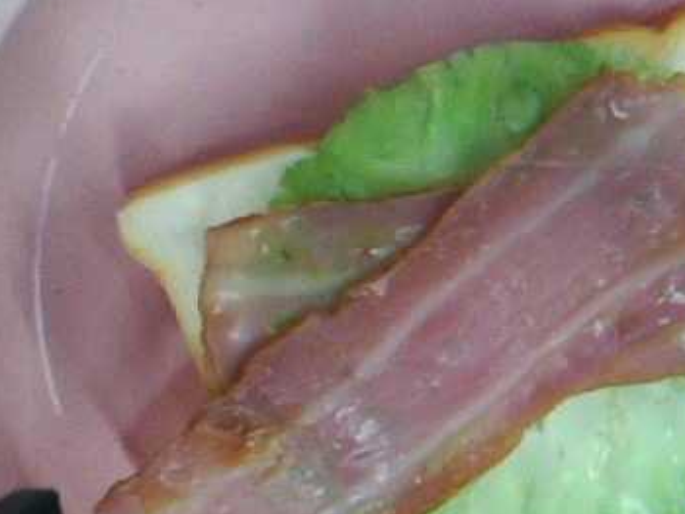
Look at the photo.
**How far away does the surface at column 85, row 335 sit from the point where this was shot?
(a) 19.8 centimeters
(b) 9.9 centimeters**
a

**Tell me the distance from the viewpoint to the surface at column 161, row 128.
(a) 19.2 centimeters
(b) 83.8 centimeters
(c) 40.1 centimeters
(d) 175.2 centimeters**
a

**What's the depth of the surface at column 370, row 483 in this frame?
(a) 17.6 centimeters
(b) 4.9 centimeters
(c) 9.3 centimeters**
a

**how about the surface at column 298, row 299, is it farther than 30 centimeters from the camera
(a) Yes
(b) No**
b

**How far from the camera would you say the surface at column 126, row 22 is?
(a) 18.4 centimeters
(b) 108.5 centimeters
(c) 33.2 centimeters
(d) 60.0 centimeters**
a

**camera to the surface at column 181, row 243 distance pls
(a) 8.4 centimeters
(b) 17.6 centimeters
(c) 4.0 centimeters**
b

